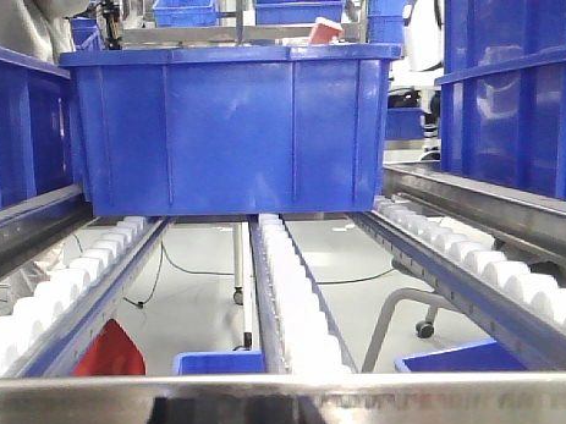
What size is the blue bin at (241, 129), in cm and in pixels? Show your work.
Actual span ≈ 33.8 cm
Edges: (84, 134), (383, 126)
Apparent span = √((383 − 84)² + (134 − 126)²) = 299 px
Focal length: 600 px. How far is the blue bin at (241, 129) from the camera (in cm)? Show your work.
Depth = focal length × actual span ÷ apparent span = 600 × 33.8 ÷ 299 = 67.8 cm
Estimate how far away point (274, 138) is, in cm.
68.0
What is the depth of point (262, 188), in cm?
68.7
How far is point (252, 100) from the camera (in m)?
0.661
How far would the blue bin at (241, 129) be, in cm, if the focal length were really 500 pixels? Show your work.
Depth = focal length × actual span ÷ apparent span = 500 × 33.8 ÷ 299 = 56.5 cm
